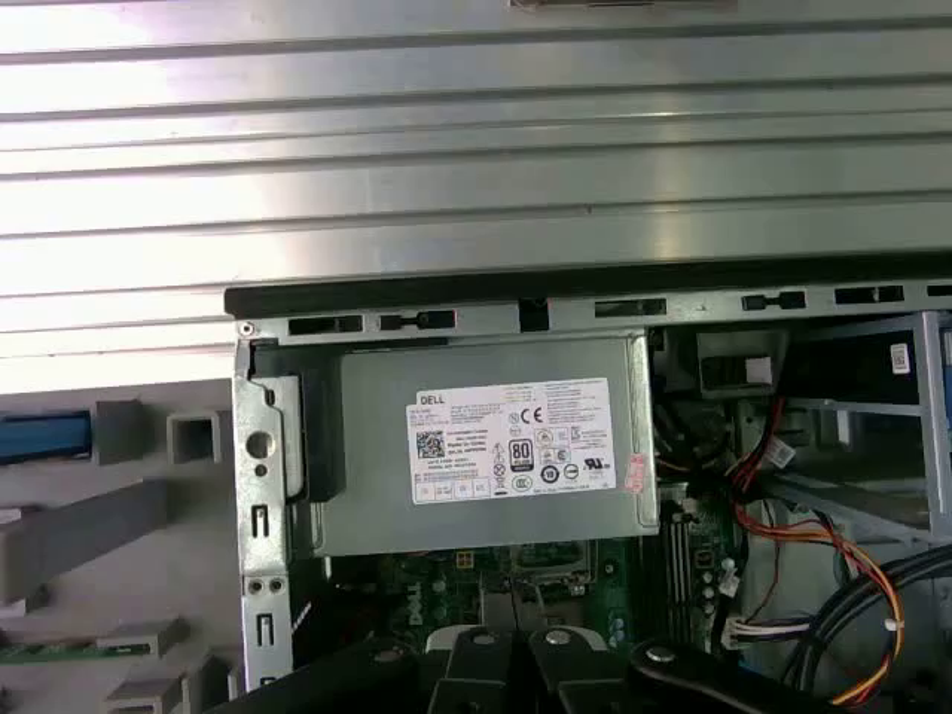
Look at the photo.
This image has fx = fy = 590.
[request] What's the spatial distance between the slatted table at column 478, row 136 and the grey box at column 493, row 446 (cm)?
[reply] The 3D distance between the slatted table at column 478, row 136 and the grey box at column 493, row 446 comes to 24.3 cm.
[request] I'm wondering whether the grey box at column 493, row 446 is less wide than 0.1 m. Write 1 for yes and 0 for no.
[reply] 1
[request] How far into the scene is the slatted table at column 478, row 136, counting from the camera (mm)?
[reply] The distance from the camera to the slatted table at column 478, row 136 is 385 mm.
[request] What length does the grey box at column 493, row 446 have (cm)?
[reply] At its longest, the grey box at column 493, row 446 measures roughly 11.6 cm.
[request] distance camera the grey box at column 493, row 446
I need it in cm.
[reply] The range from the camera to the grey box at column 493, row 446 is 22.2 cm.
